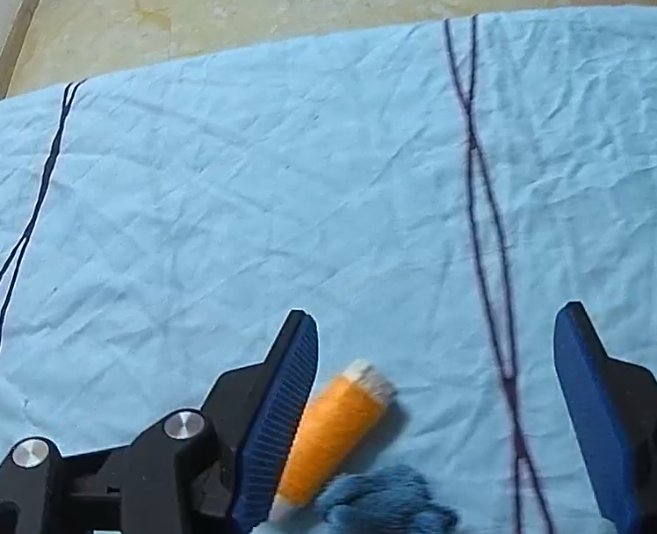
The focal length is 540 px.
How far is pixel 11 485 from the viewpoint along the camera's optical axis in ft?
0.230

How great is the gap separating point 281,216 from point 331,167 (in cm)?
3.0

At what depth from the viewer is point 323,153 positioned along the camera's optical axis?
0.222 metres

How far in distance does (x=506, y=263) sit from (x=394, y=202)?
0.049m

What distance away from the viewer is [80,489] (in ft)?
0.257

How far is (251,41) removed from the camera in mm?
1398

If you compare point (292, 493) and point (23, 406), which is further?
point (23, 406)

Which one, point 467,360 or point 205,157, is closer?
point 467,360

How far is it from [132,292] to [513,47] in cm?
20.8

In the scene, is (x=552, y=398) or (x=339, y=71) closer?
(x=552, y=398)

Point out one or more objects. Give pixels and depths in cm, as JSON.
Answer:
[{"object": "crumpled blue wad", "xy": [387, 518], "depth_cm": 12.8}, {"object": "blue tablecloth", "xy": [342, 205], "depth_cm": 20.9}]

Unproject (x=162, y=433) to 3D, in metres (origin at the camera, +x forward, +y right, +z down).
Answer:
(0.083, -0.028, 0.028)

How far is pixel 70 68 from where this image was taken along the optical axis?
1467 millimetres

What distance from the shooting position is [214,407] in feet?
0.308

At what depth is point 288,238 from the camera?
0.205 metres

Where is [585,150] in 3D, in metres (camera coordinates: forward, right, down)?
(0.207, 0.109, -0.048)

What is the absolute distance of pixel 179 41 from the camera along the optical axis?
1.442 m

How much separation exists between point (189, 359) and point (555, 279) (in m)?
0.135
